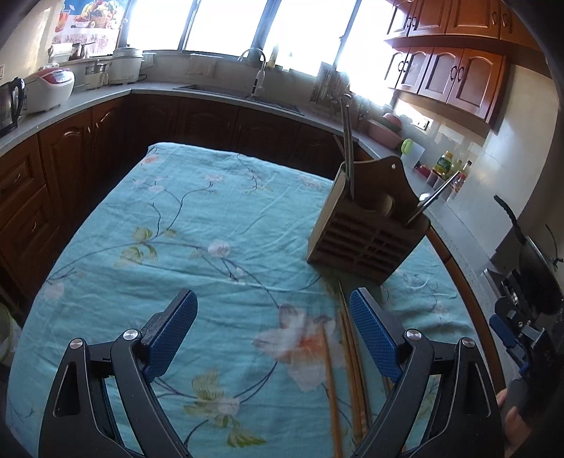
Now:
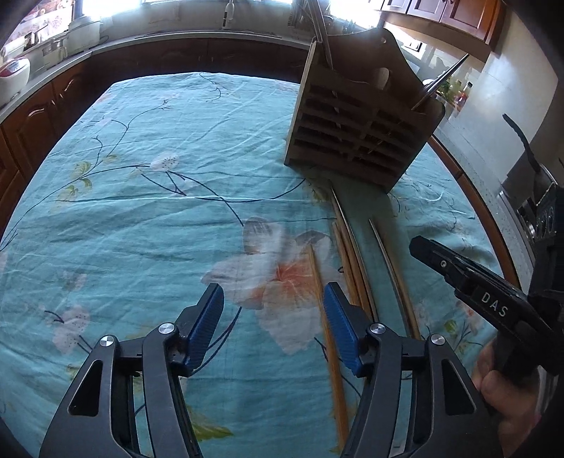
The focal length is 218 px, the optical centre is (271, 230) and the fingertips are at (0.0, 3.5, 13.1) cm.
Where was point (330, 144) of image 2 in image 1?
[342, 252]
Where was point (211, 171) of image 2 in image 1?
[255, 264]
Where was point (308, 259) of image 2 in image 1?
[320, 334]
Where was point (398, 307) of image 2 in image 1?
[381, 378]
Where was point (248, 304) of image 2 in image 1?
[281, 360]
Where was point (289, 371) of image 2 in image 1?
[304, 403]
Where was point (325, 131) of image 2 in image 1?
[340, 243]
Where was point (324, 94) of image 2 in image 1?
[344, 219]
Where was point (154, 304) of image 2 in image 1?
[218, 355]
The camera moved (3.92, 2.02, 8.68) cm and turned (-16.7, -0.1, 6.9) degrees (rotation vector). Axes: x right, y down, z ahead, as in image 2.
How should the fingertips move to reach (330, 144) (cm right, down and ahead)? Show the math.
Same point in image 1: (342, 252)
Lens distortion: too large to triangulate
Depth ≈ 20.6 cm
Right of the camera ≈ 6.0 cm
Down from the camera ≈ -8.9 cm
From the fingertips = (right, down, depth) - fingertips = (6.0, -8.9, 20.6) - (0.0, 3.5, 13.1) = (6.0, -12.4, 7.5) cm
Between the fingers? no
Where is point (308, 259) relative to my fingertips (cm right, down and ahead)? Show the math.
Same point in image 1: (320, 334)
Lens distortion: too large to triangulate
Depth ≈ 17.1 cm
Right of the camera = (x - centre x) · depth / focal length = (308 - 271) · 17.1 / 218 = 2.9 cm
Down from the camera = (y - centre y) · depth / focal length = (259 - 230) · 17.1 / 218 = 2.3 cm
From the fingertips = (right, down, depth) - fingertips = (2.9, 2.3, 17.1) - (0.0, 3.5, 13.1) = (2.9, -1.2, 4.0) cm
Between the fingers? no
